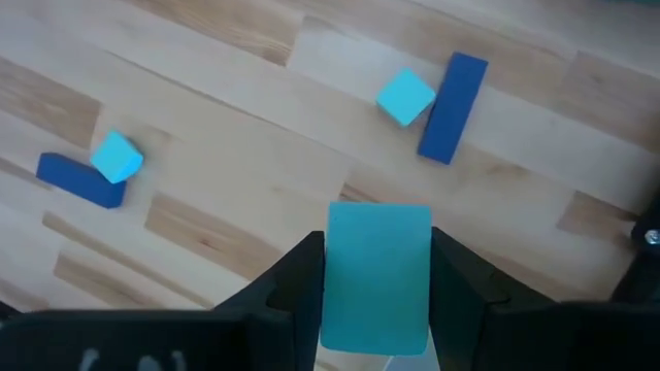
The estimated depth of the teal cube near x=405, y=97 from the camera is 227 millimetres.
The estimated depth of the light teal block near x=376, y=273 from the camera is 94 millimetres.
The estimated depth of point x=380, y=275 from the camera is 94 millimetres.
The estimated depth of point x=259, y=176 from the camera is 281 millimetres.
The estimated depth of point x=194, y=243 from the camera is 297 millimetres.
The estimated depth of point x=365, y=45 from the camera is 255 millimetres.
